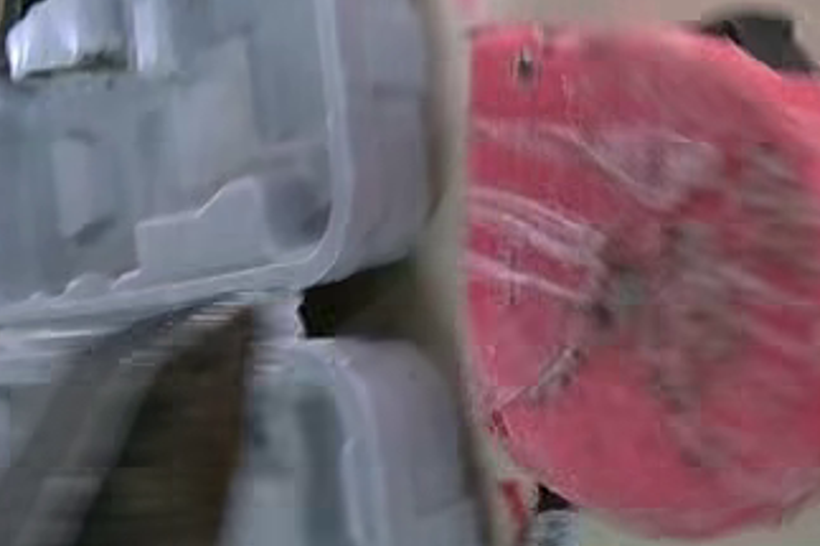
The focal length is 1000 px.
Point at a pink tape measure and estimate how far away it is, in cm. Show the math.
Position in the image: (676, 288)
Opposite edges: (681, 537), (702, 35)
Apparent size = sqrt((702 - 681)**2 + (537 - 35)**2) = 502 px
Physical size ~ 5.2 cm
Distance from the camera = focal length * physical size / apparent size = 1000 * 5.2 / 502 = 10.4 cm
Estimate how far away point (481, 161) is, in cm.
12.5
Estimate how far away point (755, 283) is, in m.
0.096
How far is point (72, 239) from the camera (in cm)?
25.6
